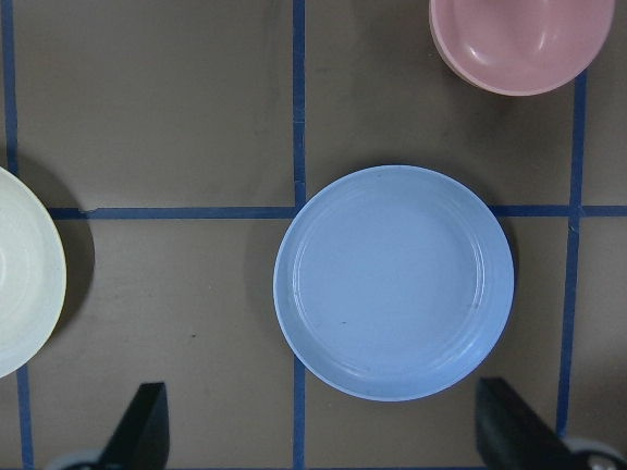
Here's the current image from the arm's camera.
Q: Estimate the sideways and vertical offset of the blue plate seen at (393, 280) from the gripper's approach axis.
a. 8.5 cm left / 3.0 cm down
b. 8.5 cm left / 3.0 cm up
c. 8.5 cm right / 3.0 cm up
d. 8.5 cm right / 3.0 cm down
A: d. 8.5 cm right / 3.0 cm down
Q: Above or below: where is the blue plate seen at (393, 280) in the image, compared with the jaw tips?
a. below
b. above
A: b. above
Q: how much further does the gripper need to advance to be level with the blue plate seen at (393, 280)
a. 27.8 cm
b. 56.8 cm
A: a. 27.8 cm
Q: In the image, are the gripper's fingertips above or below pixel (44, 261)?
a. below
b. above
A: a. below
